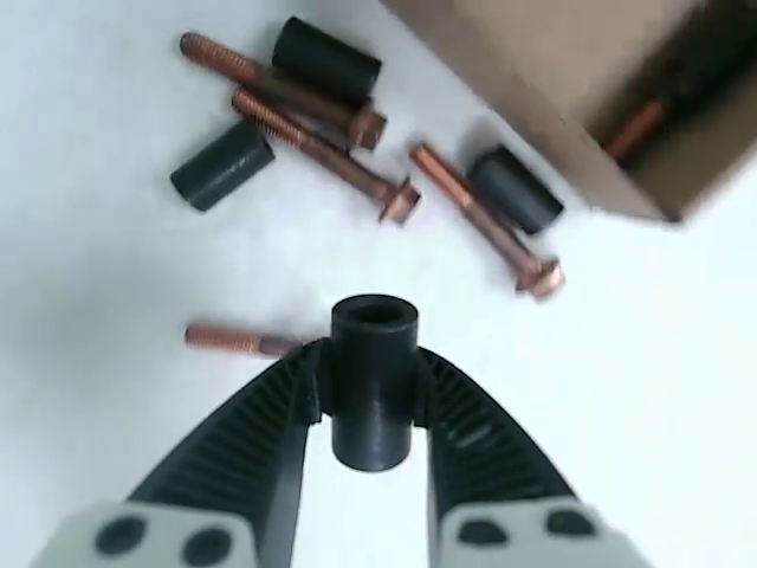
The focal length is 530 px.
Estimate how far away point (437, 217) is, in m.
0.201
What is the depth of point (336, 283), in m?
0.206
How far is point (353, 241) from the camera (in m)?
0.202
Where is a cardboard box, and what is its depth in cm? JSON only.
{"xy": [556, 83], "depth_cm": 18.8}
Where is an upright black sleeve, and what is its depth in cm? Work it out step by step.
Location: (373, 383)
Endpoints: (375, 295), (375, 471)
Span in the image = 471 − 295 = 176 px
Actual span ≈ 4.4 cm
Depth = focal length × actual span ÷ span in the image = 530 × 4.4 ÷ 176 = 13.2 cm
